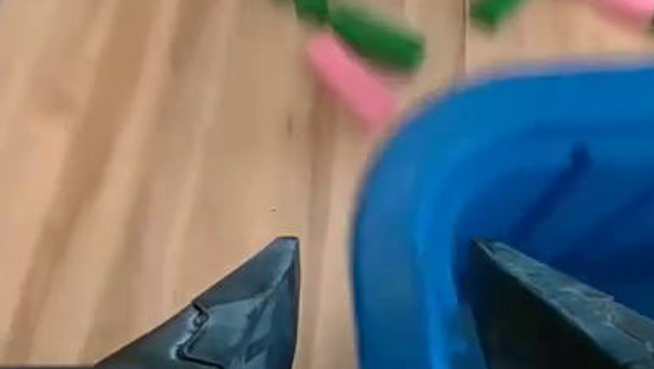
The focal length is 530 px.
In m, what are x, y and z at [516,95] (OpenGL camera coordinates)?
(0.048, 0.023, -0.130)

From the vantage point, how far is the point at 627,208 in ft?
0.57

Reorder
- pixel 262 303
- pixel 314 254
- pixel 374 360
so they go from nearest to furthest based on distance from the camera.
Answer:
pixel 262 303 → pixel 374 360 → pixel 314 254

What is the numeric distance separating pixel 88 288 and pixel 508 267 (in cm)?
29.2

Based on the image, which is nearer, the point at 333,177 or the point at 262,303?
the point at 262,303

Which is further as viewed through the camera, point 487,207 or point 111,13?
point 111,13

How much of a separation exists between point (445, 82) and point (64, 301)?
0.925 ft

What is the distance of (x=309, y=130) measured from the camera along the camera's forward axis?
0.35 meters

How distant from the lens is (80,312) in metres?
0.31

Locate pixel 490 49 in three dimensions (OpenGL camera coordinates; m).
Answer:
(0.119, 0.098, -0.375)

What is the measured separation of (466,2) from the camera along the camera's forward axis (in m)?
0.39

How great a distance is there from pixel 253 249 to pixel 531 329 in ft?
0.85

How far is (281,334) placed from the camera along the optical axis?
87 millimetres

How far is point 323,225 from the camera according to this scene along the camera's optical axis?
32.9 centimetres

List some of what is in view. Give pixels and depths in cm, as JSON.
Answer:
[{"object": "blue bin", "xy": [588, 199], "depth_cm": 16.0}]

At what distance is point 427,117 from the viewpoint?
130 mm

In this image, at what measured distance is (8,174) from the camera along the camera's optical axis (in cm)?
34.4

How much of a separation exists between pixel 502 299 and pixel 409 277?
0.03m
